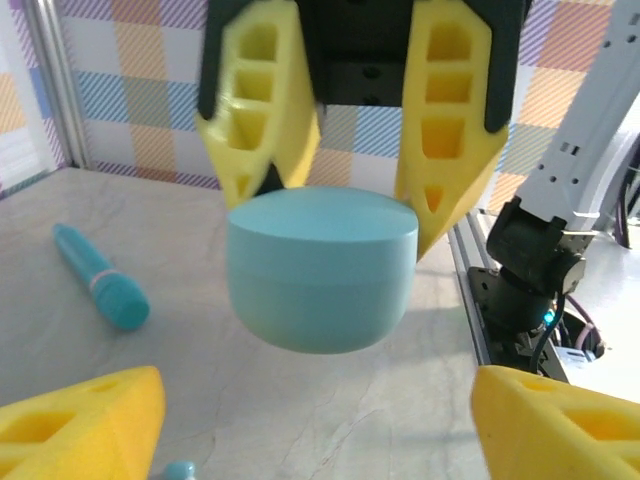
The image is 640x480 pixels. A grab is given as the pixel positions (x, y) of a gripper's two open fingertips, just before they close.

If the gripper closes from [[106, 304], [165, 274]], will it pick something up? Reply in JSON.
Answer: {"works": false, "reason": "finger_hits_object"}

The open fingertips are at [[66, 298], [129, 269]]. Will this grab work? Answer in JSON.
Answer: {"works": true}

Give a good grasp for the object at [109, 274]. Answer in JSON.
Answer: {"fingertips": [[64, 288], [122, 264]]}

